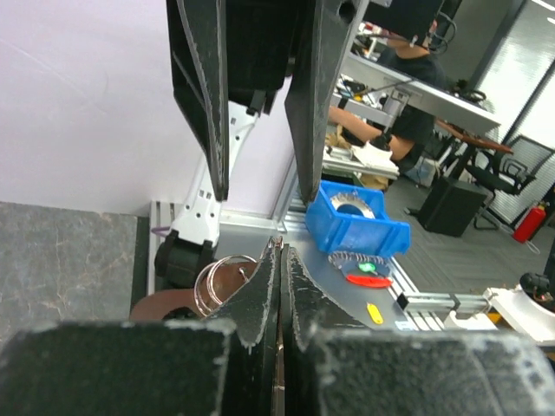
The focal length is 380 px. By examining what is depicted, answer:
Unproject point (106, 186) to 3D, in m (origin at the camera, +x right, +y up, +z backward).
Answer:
(-0.354, 0.044, -0.780)

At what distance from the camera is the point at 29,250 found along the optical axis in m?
0.611

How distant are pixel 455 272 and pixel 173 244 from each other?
2.604 m

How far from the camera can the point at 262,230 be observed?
2.866 feet

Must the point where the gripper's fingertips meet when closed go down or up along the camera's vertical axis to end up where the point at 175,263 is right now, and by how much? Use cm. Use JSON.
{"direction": "down", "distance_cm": 5.5}

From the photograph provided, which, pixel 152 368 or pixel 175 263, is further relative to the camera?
pixel 175 263

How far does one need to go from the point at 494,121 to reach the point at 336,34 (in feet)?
2.635

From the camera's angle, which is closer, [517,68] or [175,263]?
[175,263]

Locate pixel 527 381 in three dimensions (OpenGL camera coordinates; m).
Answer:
(0.020, -0.014, -0.030)

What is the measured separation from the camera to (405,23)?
32.71 inches

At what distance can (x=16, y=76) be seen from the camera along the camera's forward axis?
63.4 cm

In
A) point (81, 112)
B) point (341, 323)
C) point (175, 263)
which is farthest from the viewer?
point (81, 112)

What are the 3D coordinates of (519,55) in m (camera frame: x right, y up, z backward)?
(2.618, 1.647, -3.954)

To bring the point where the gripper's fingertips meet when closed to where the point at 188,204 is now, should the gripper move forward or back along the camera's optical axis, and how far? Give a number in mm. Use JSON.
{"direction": "forward", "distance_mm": 358}

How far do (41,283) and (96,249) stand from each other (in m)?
0.111

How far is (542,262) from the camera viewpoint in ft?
10.798

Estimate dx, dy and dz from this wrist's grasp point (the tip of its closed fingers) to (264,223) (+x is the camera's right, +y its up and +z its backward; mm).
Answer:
(-34, -17, -748)

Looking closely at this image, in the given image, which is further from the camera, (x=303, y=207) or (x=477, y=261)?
(x=477, y=261)

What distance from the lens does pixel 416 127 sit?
4.458 feet

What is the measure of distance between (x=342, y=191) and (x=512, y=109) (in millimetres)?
4007

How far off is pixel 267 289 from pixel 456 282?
2.761m

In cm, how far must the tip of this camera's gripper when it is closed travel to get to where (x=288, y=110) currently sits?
8.8

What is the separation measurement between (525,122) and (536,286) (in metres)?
3.855

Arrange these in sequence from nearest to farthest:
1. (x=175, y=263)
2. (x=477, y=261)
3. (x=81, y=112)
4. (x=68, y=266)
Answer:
(x=175, y=263)
(x=68, y=266)
(x=81, y=112)
(x=477, y=261)

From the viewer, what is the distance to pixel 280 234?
884 millimetres

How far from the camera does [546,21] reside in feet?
12.371

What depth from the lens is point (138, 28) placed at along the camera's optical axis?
64.0cm
